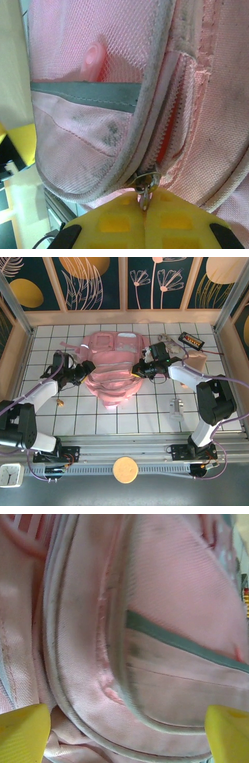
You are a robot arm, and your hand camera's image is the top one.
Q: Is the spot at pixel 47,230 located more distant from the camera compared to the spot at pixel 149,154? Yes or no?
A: Yes
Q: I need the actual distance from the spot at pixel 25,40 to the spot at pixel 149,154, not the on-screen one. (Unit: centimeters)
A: 68.2
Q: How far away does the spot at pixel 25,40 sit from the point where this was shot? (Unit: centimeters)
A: 63.3
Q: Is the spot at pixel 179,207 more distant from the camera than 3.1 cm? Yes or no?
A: Yes
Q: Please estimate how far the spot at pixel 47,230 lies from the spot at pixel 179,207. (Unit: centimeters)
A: 83.9
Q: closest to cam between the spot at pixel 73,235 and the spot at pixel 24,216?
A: spot at pixel 73,235
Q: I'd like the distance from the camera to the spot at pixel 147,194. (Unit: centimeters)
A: 8.1
